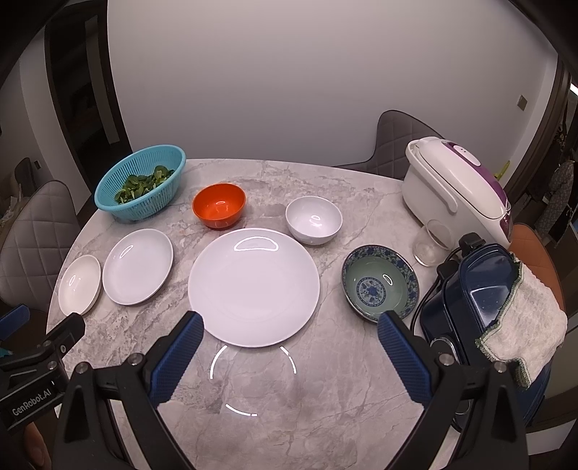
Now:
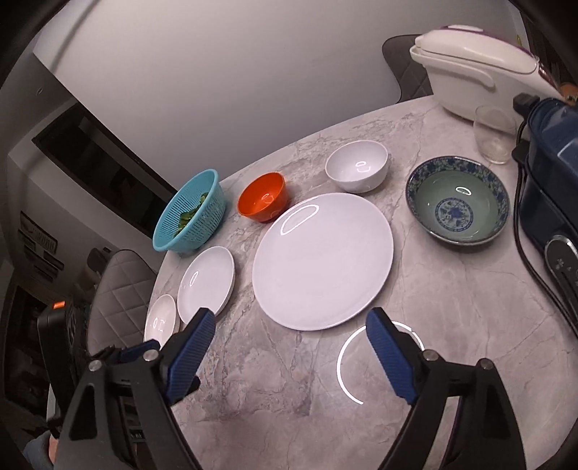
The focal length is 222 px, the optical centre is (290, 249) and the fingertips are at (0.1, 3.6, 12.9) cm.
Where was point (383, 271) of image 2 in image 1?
[304, 318]
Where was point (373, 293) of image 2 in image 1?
[293, 332]
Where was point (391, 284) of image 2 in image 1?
[305, 327]
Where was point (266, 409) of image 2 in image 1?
[179, 401]
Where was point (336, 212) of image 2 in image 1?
[285, 255]
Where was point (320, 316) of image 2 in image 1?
[242, 336]
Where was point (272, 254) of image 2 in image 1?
[216, 265]
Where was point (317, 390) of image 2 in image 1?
[228, 394]
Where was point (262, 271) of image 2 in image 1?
[203, 276]
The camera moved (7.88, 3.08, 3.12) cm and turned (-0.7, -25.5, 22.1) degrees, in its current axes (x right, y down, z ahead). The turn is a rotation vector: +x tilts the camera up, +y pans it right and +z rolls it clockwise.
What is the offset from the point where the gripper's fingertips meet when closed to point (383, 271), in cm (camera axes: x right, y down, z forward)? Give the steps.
Match in image 1: (304, 318)
Lens distortion: too large to triangulate
Estimated depth ≈ 25.9 cm
Right of the camera ≈ 11.7 cm
Down from the camera ≈ 2.7 cm
From the fingertips = (right, down, depth) − fingertips = (11.7, 2.7, 25.9) − (0.1, 3.6, 12.9) = (11.6, -0.9, 13.0) cm
If I closed now, would that point be between the fingertips? no
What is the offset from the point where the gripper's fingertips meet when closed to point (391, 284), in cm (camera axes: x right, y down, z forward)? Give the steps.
Match in image 1: (305, 327)
Lens distortion: too large to triangulate
Estimated depth ≈ 25.1 cm
Right of the camera ≈ 12.5 cm
Down from the camera ≈ 4.3 cm
From the fingertips = (right, down, depth) − fingertips = (12.5, 4.3, 25.1) − (0.1, 3.6, 12.9) = (12.4, 0.7, 12.2) cm
If I closed now, would that point be between the fingertips? no
